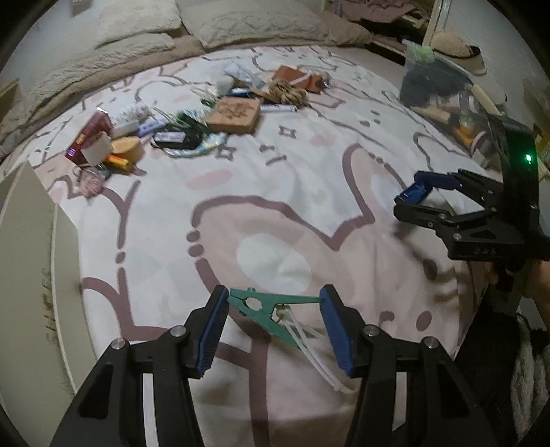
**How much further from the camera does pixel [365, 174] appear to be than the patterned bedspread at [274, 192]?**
Around 3.2 centimeters

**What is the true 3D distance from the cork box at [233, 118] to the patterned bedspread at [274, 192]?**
Around 13.4 centimeters

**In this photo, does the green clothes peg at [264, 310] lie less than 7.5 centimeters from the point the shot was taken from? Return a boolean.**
False

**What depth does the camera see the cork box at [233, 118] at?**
Around 25.8 centimeters

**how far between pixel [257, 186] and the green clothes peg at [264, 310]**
Around 13.3 centimeters

